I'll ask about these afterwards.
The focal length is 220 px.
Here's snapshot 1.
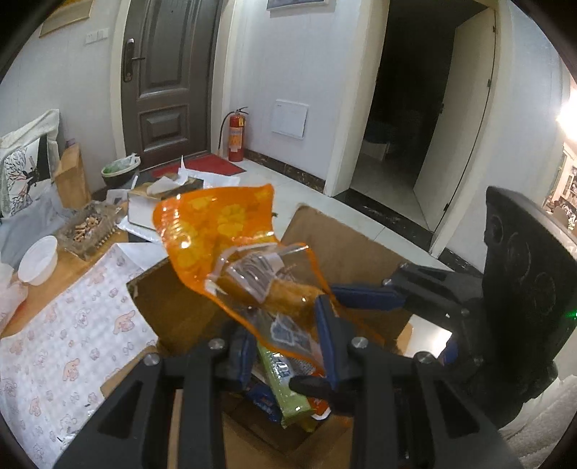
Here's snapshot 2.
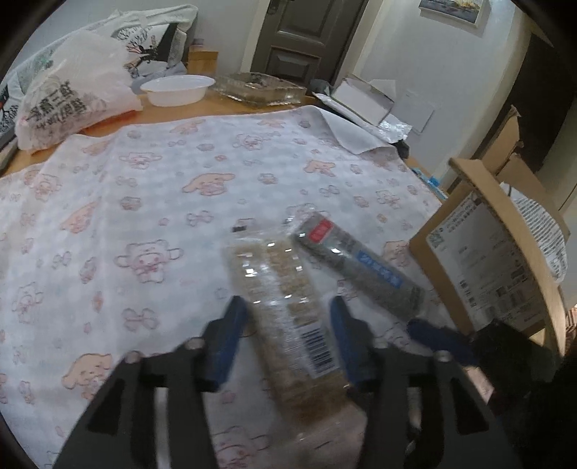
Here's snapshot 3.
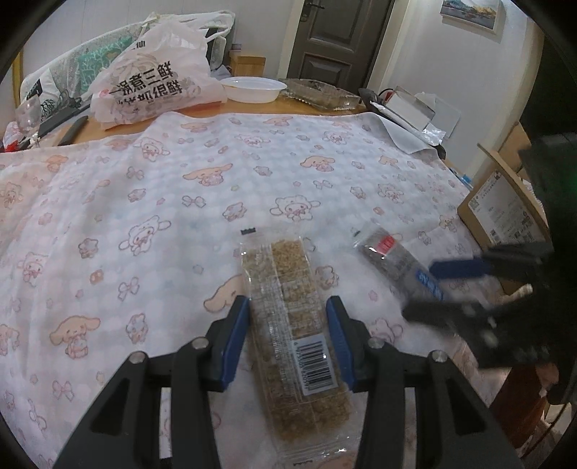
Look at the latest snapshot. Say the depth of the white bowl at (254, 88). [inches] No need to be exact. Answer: around 13 inches
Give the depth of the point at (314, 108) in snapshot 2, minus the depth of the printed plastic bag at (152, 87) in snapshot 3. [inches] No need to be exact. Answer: 4 inches
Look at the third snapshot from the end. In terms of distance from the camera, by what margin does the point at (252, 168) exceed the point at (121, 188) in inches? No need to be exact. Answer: around 34 inches
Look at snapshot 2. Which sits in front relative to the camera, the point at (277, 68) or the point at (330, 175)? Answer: the point at (330, 175)
